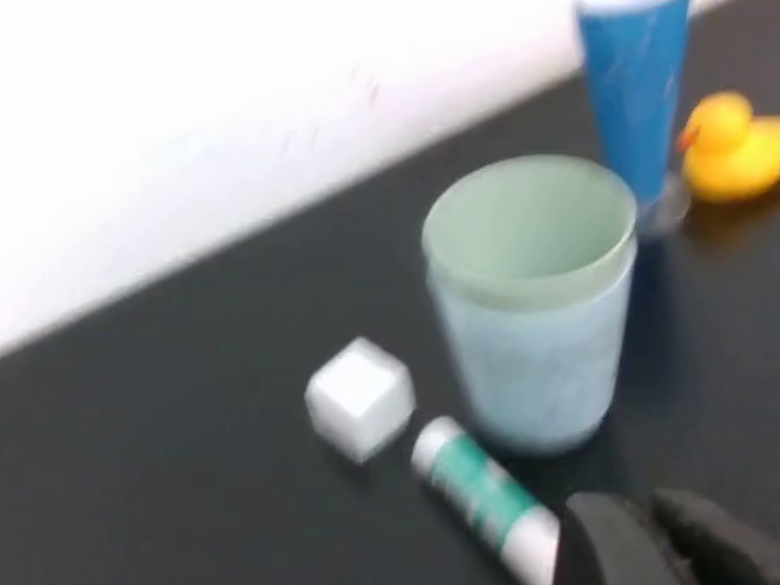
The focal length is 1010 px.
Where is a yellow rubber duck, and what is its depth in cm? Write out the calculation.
Position in the image: (730, 149)
Endpoints: (728, 92), (728, 201)
Size in pixels = 201 - 92 = 109 px
True size ≈ 5.8 cm
Depth = focal length * true size / size in pixels = 1010 * 5.8 / 109 = 53.7 cm
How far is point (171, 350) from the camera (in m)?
0.575
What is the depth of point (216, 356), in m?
0.559
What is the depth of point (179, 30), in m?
0.571
